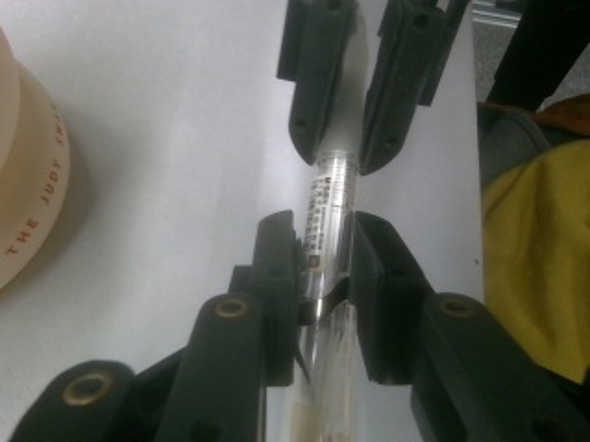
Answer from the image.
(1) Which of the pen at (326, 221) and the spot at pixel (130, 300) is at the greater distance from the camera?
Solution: The spot at pixel (130, 300).
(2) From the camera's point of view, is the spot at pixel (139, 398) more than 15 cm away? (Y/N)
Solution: N.
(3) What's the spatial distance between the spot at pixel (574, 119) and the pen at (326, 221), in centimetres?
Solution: 27.8 cm.
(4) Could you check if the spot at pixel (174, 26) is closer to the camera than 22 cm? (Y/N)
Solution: Y.
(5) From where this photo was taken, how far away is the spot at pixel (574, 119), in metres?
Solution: 0.280 m.
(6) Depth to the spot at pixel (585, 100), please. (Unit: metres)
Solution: 0.294 m.
